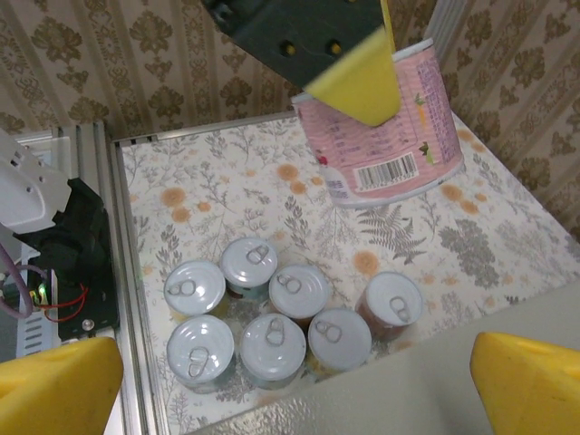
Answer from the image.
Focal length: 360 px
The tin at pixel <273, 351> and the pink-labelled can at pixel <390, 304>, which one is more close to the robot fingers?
the tin
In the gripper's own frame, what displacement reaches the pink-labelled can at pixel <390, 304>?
right: 12.4 cm, down: 21.6 cm and forward: 28.8 cm
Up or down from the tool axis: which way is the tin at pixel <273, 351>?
down
